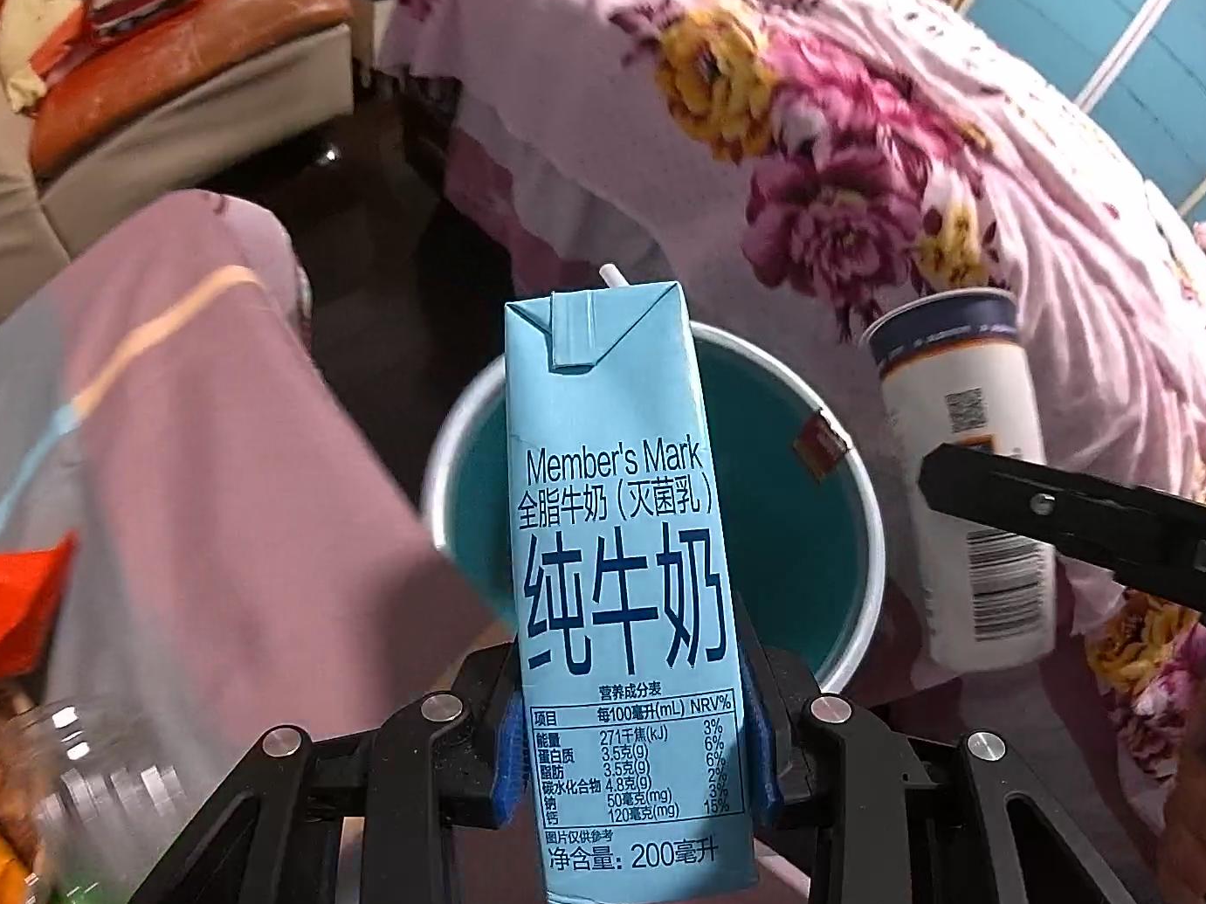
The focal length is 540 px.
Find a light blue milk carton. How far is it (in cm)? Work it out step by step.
Position in the image: (624, 608)
Opposite edges: (517, 606), (729, 585)
Size in the image = sqrt((729 - 517)^2 + (606 - 585)^2) = 213 px
Real size: about 3.6 cm
Depth = focal length * real size / size in the image = 540 * 3.6 / 213 = 9.1 cm
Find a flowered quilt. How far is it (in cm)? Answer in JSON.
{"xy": [823, 150], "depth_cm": 26.8}
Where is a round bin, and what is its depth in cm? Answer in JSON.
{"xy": [803, 544], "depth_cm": 33.1}
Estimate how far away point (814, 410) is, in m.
0.296
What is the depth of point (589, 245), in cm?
47.1
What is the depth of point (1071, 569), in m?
0.256
